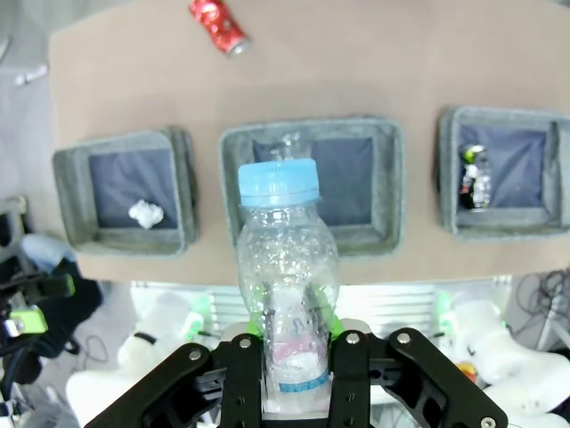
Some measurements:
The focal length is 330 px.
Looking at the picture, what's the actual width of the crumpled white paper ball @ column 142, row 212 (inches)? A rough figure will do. Something like 2 in.
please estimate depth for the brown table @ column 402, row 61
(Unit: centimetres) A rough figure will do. 49 cm or so.
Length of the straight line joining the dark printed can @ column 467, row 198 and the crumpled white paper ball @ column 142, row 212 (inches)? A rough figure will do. About 24 in.
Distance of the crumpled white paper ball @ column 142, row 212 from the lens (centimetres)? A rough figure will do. The camera is 60 cm from the crumpled white paper ball @ column 142, row 212.
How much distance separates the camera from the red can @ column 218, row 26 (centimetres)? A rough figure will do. 47 cm.
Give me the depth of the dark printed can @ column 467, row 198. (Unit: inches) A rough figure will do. Its depth is about 20 in.
